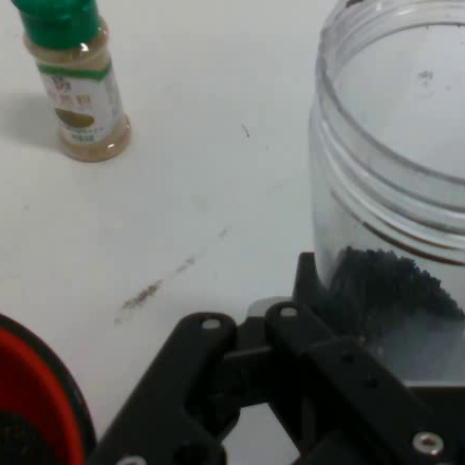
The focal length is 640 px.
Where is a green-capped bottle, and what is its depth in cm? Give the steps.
Location: (72, 58)
Edge pixels: (38, 68), (108, 46)
Span in the image = √((108 - 38)² + (68 - 46)²) = 73 px
Actual span ≈ 3.3 cm
Depth = focal length × actual span / span in the image = 640 × 3.3 / 73 = 28.9 cm
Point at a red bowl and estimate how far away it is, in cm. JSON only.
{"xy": [13, 391], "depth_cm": 24.3}
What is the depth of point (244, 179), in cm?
35.0
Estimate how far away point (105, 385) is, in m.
0.282
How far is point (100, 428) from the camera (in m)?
0.272
